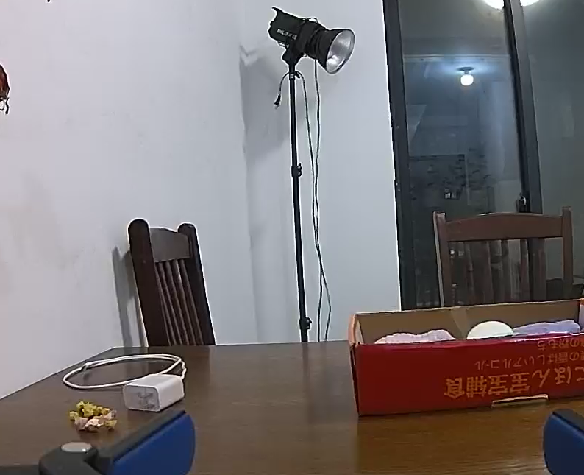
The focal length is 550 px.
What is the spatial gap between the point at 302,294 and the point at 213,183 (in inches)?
21.17

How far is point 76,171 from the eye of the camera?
2.921 ft

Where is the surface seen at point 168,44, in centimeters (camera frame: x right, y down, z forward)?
(-32.7, -49.7, 134.4)

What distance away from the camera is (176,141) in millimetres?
1415

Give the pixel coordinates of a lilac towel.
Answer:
(550,328)

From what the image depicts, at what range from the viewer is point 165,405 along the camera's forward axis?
0.567 metres

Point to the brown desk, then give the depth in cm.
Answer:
(300,451), 42.4 cm

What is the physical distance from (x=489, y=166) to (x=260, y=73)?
1035 millimetres

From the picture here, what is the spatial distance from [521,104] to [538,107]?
91 millimetres

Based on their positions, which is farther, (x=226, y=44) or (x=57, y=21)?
(x=226, y=44)

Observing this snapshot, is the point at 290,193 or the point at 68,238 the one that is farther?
the point at 290,193

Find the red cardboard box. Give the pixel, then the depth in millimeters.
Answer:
[506,378], 487 millimeters

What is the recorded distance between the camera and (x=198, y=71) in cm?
160.4

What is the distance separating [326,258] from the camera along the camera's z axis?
2.166 meters

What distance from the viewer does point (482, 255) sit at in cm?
152.2

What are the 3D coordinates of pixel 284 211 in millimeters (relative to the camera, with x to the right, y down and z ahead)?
(-32, -102, 2196)

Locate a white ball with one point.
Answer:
(489, 330)

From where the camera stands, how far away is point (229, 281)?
1876mm

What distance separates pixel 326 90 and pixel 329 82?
0.035 m

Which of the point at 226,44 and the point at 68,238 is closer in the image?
the point at 68,238

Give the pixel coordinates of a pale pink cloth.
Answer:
(433, 336)

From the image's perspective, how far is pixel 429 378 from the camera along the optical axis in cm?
49.7
